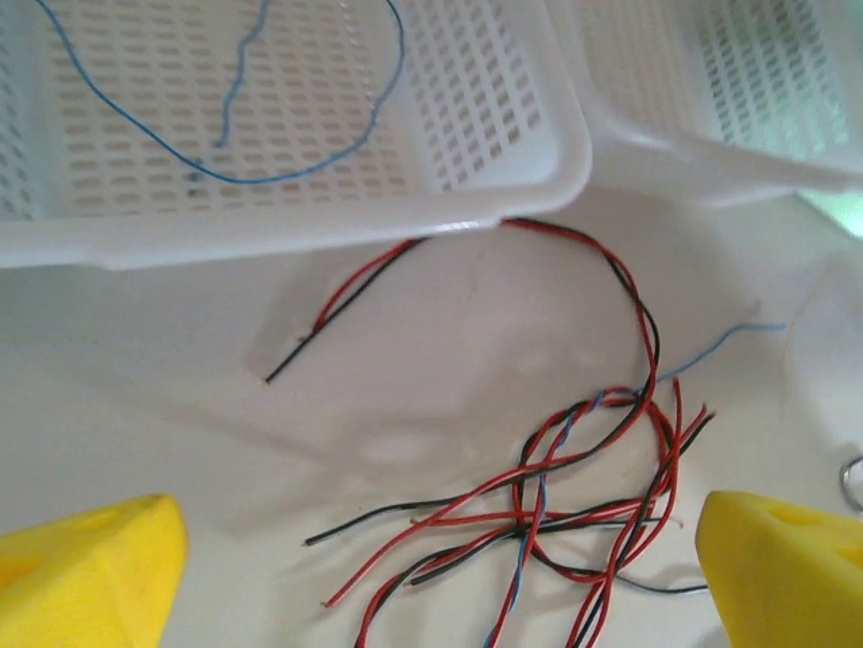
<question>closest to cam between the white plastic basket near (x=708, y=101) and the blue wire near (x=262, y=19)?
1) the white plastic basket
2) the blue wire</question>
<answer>2)</answer>
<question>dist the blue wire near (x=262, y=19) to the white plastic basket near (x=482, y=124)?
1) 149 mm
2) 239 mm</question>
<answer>1)</answer>
